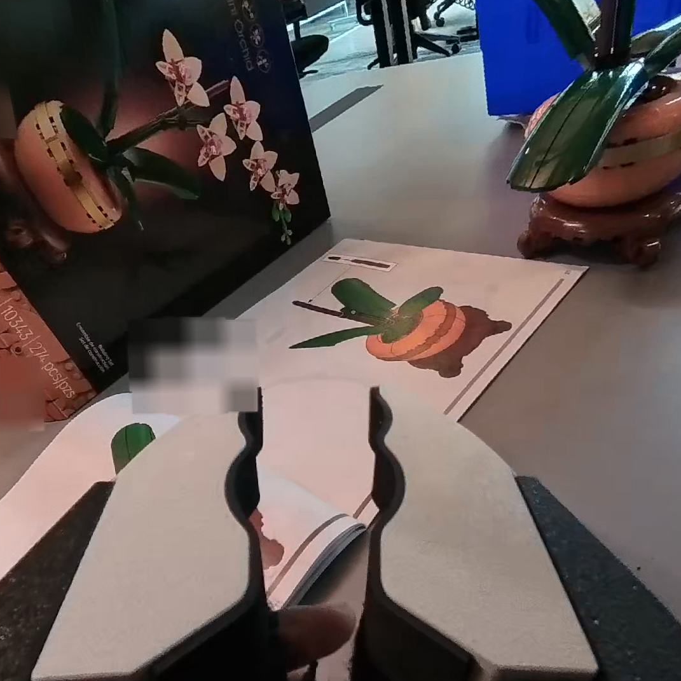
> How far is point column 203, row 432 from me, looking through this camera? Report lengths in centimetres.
Point column 203, row 432 sits about 10.4 cm away.
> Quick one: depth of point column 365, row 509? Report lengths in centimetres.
Maybe 19.3 cm.
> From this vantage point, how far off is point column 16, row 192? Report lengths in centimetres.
Estimated at 26.2 cm.
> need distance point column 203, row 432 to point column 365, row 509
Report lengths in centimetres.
Roughly 10.9 cm in a straight line.
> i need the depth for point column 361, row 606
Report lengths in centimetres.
About 16.2 cm.
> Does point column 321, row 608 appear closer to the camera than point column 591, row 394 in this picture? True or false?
true
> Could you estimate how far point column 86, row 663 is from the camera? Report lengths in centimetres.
It's about 5.7 cm away.
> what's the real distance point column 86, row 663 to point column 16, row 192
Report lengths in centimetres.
roughly 26.6 cm
